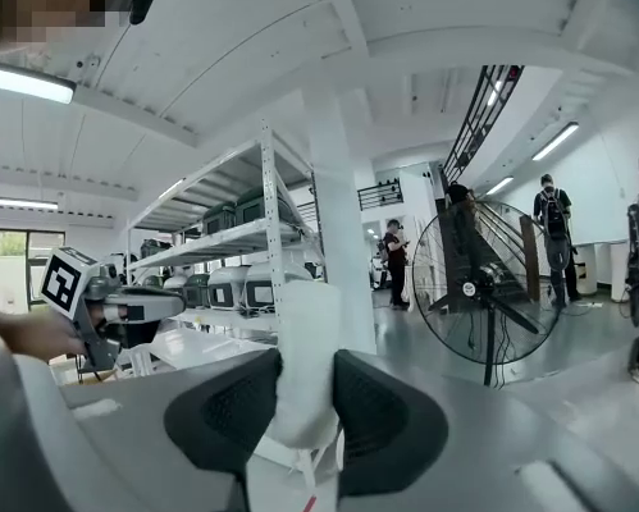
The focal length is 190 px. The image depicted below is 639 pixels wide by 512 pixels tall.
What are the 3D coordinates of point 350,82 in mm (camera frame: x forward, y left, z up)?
(1230, -253, 1377)

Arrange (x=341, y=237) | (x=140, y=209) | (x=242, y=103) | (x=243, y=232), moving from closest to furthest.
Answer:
(x=243, y=232)
(x=341, y=237)
(x=242, y=103)
(x=140, y=209)

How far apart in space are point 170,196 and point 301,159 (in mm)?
952

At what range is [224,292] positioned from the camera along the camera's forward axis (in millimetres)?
1047

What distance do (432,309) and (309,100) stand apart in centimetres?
163.1

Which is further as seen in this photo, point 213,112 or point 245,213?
point 213,112

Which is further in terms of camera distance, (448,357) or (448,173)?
(448,173)

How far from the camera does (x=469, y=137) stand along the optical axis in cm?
326.1

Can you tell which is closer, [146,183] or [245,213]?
[245,213]

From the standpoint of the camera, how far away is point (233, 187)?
1289mm

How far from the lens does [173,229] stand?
1.960 m

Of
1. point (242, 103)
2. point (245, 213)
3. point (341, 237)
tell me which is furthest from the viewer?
point (242, 103)

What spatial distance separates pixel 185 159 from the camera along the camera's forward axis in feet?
6.436

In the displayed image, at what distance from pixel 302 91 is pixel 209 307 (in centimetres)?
172.9

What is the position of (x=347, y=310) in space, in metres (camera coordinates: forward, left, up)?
(1.109, -0.167, -0.320)

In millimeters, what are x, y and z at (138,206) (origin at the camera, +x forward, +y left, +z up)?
(2751, 3366, 940)

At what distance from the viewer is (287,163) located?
1.083 m

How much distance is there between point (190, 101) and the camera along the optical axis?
1310 mm

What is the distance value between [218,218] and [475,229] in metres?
1.352

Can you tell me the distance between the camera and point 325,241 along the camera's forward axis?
1154 millimetres

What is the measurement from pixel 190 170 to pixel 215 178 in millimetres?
1637

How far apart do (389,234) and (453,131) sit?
15.766 feet

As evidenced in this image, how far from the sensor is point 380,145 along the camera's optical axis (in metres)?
5.827
